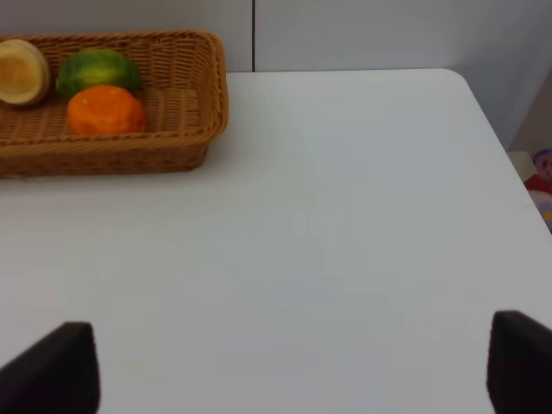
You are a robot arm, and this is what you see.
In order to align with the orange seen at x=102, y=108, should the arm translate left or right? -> left
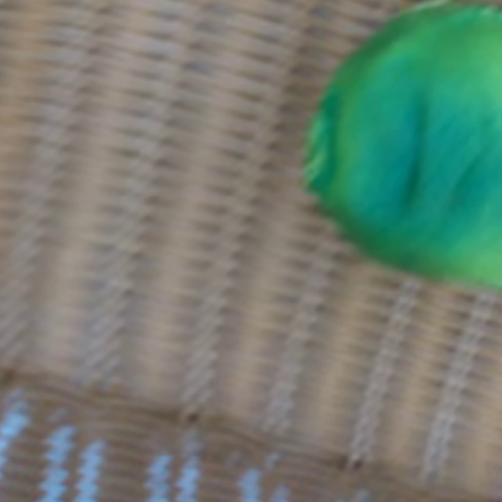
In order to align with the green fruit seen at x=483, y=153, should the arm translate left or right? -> right
